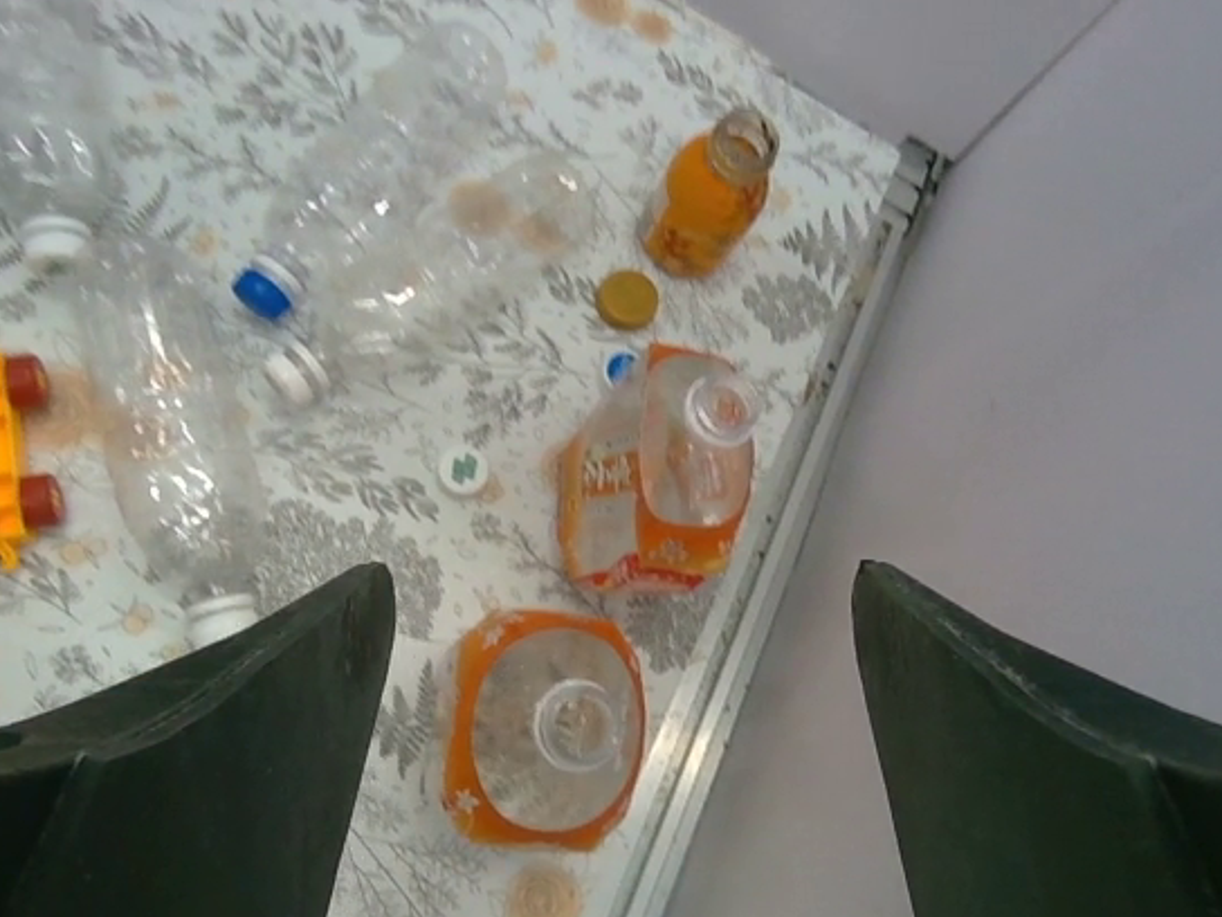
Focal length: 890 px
Question: Suppose the camera faces due south. Is the white cap at x=219, y=616 on the east or west side of the orange bottle at x=708, y=203?
Answer: east

Question: Suppose the orange bottle at x=708, y=203 gets packed so it sits right over the white cap at x=219, y=616. In the photo, does the orange bottle at x=708, y=203 move left or right?
Answer: left

